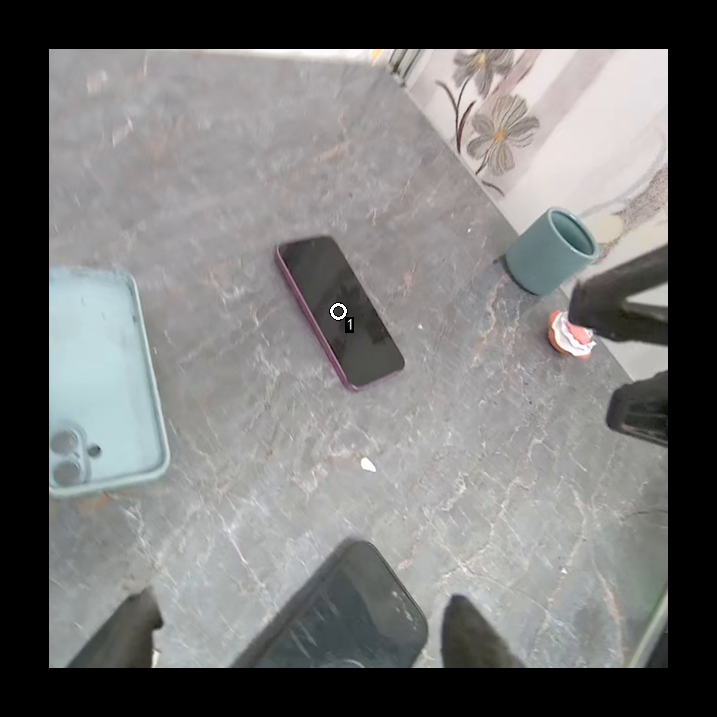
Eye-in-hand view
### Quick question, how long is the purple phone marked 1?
5.7 in

